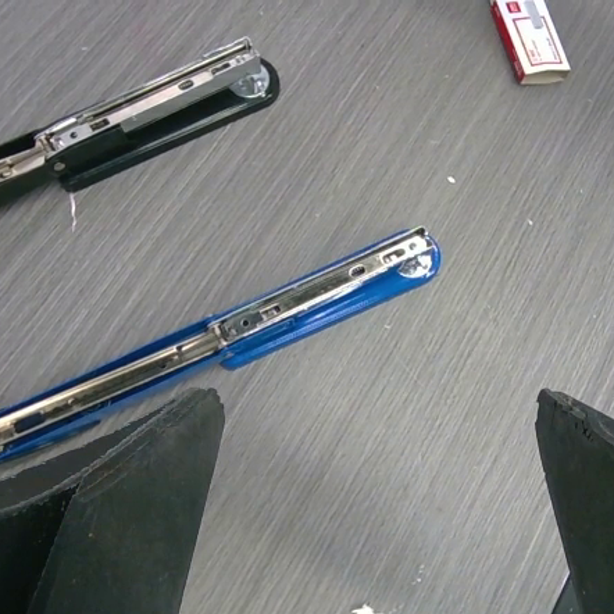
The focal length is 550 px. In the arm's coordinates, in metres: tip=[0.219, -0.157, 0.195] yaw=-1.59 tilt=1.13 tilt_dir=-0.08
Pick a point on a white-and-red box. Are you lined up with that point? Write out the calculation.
White-and-red box: at (524, 24)
Where the gripper would land, going straight down: (336, 441)
Gap right in the picture ≈ 0.129 m
Gap up in the picture ≈ 0.301 m
Picture right, in the arm's axes = (cos(yaw), sin(yaw)) = (cos(-1.59), sin(-1.59)) = (-0.019, -1.000)
Picture up, in the arm's axes = (-sin(yaw), cos(yaw)) = (1.000, -0.019)
Move = gap right · picture right + gap up · picture up = 0.129 · (-0.019, -1.000) + 0.301 · (1.000, -0.019) = (0.299, -0.135) m
Goal = tip + move = (0.219, -0.157) + (0.299, -0.135) = (0.518, -0.292) m
Length of the move = √(0.299² + (-0.135)²) = 0.328 m
Lined up (within 0.02 m)? 0.328 ≥ 0.02, so no
